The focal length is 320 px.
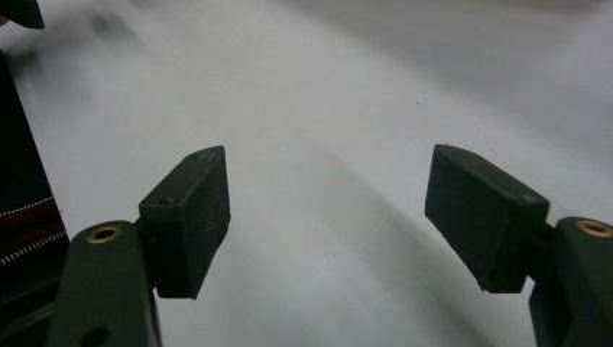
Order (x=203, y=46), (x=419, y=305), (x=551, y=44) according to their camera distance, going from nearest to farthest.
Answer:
(x=419, y=305) → (x=551, y=44) → (x=203, y=46)

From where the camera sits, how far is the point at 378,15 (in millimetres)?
203

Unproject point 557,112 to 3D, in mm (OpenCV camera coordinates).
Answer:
(110, -27, 136)

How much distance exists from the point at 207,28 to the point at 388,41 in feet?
0.500

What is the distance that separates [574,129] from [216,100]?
0.190 metres

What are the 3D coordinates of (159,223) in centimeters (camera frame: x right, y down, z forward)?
(-3.2, 1.1, 6.9)

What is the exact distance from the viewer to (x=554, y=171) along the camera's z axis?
0.124m

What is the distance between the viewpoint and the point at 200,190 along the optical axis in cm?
7.8

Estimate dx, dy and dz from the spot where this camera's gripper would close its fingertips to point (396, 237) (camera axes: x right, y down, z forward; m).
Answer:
(0.028, 0.020, 0.015)

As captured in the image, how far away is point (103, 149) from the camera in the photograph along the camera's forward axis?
21.5cm

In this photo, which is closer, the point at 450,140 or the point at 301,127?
the point at 450,140

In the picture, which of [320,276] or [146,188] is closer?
[320,276]

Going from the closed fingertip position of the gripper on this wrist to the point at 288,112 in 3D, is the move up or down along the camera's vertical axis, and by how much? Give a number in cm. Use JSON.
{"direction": "up", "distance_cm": 4.2}

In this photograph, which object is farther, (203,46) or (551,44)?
(203,46)

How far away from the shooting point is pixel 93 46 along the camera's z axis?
0.299m

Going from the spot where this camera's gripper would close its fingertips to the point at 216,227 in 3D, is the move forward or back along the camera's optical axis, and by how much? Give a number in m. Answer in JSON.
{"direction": "back", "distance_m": 0.023}

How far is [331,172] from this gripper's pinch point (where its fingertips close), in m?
0.041

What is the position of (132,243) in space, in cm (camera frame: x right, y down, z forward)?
(-3.6, 1.5, 6.5)

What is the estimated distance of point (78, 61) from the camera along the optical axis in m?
0.293

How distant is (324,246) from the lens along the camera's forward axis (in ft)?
0.442

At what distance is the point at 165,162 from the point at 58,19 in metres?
0.309

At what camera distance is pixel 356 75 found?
0.593 feet

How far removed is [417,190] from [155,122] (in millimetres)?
175

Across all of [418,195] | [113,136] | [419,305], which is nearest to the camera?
[419,305]

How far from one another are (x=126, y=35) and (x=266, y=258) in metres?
0.273

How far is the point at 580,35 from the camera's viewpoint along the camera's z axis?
152 millimetres
